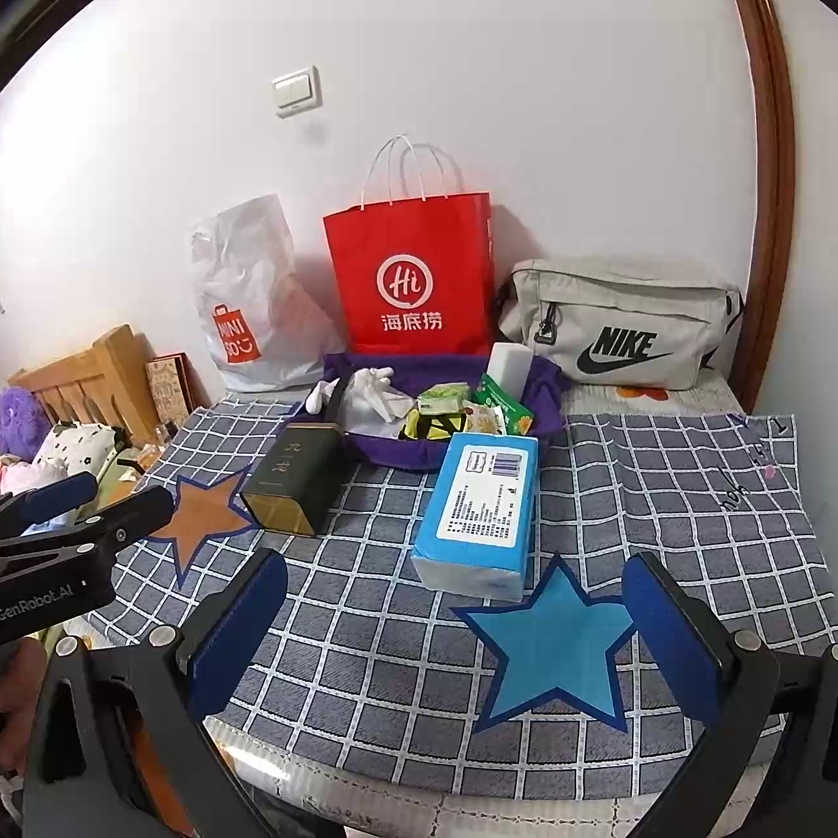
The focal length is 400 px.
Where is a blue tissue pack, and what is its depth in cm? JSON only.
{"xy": [470, 548], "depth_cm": 30.3}
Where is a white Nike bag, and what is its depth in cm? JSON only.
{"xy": [610, 324], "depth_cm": 51.0}
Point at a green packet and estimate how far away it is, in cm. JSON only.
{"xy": [488, 394], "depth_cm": 51.0}
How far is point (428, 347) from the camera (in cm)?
60.8
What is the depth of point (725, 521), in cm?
34.0
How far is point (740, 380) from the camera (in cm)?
62.4
